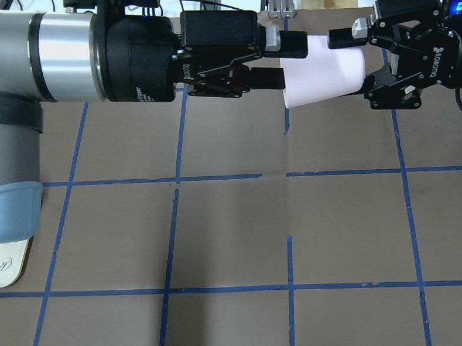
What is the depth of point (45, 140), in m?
0.955
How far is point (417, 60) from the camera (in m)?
0.412
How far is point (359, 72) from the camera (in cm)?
42.0
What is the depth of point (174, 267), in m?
0.812
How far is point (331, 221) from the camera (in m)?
0.835
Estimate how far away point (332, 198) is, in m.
0.860
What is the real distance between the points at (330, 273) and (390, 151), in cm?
30.0
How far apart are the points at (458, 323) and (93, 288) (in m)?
0.695
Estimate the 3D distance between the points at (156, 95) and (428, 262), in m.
0.633
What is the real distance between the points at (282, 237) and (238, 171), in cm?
18.0
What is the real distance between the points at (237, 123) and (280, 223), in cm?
26.5
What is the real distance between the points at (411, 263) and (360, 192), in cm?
17.4
